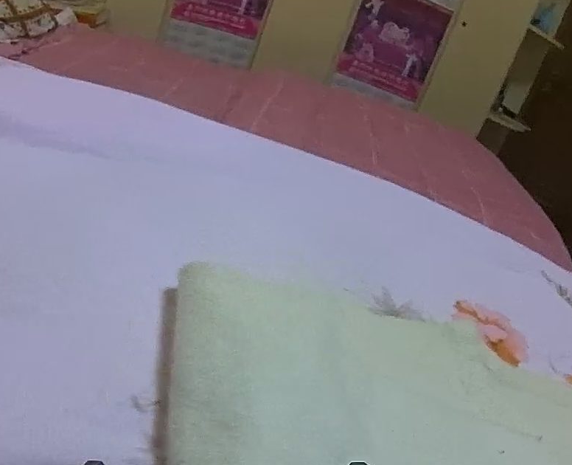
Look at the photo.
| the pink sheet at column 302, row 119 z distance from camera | 143.5 cm. |
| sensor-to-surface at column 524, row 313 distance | 32.4 cm. |
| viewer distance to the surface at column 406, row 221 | 36.3 cm. |
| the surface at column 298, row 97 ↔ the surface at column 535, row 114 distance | 190.2 cm. |
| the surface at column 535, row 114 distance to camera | 289.9 cm. |
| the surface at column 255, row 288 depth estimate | 22.6 cm. |
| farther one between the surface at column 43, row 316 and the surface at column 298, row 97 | The surface at column 298, row 97. |
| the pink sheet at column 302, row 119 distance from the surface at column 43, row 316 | 130.3 cm. |
